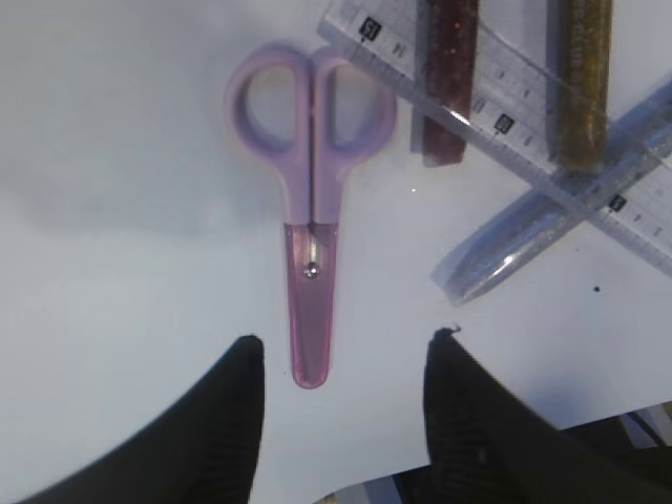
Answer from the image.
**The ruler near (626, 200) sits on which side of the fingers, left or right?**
Right

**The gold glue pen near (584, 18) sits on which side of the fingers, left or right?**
Right

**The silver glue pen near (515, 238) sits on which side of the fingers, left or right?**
Right

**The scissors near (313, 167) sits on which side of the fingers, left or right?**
Left

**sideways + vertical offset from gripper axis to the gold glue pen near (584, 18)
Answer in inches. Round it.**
3 inches to the right / 3 inches up

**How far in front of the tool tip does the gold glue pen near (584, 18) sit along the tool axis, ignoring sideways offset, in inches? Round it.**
About 3 inches

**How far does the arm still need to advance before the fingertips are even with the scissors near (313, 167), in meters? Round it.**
About 0.06 meters

